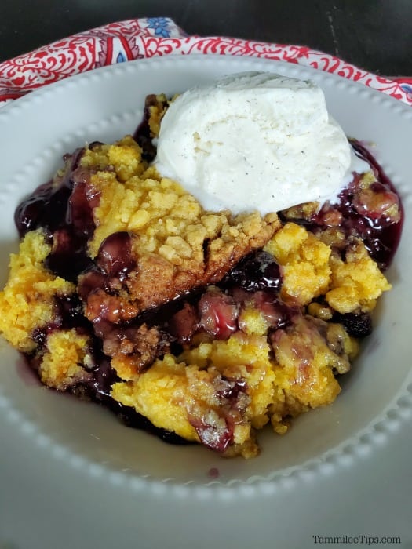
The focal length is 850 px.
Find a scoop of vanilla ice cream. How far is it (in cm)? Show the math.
Pixel: (253, 144)
Edge pixels: (159, 136), (349, 150)
Span in pixels = √((349 - 159)² + (150 - 136)²) = 191 px
Actual span ≈ 5.8 cm
Distance from the camera = focal length · actual span / span in pixels = 850 · 5.8 / 191 = 25.8 cm
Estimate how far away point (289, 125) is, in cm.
25.5
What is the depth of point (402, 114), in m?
0.296
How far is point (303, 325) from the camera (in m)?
0.244
